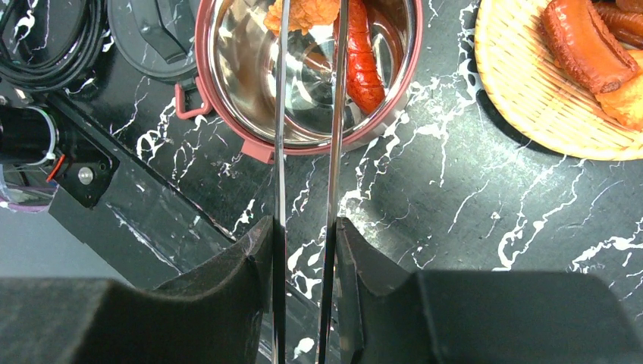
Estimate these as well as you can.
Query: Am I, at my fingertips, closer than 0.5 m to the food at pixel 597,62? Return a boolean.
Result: true
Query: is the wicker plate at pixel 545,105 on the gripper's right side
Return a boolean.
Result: true
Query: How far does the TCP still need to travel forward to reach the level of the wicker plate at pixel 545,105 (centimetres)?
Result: Approx. 11.1 cm.
